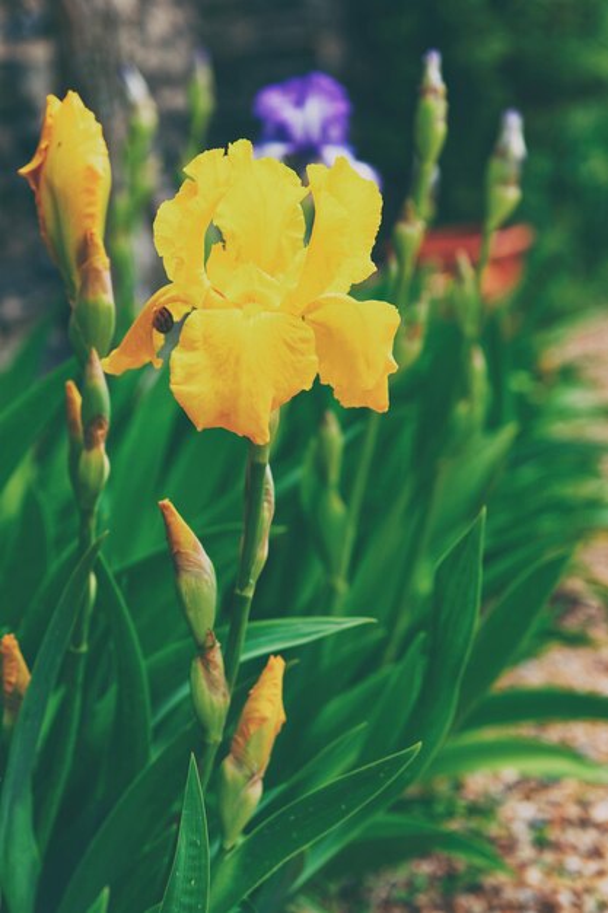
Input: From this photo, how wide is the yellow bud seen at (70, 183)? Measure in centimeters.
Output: 3.3 centimeters
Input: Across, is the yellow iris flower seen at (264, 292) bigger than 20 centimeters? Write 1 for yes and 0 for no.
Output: 0
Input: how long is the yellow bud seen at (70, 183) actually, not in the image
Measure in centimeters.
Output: 8.5 centimeters
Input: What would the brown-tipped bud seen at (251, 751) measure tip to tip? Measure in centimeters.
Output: 8.1 centimeters
